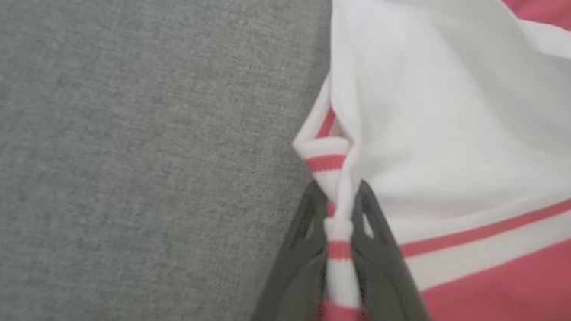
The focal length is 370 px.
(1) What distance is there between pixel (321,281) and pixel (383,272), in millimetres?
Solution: Looks like 13 millimetres.
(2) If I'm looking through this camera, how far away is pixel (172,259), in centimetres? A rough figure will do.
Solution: It's about 11 centimetres away.
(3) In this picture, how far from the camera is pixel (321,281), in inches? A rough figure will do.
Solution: Maybe 3 inches.
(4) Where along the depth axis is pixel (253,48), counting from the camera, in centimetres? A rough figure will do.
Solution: That's 13 centimetres.
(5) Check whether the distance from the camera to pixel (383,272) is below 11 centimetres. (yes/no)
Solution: Yes
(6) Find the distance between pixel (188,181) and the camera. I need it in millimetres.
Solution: It's about 114 millimetres away.
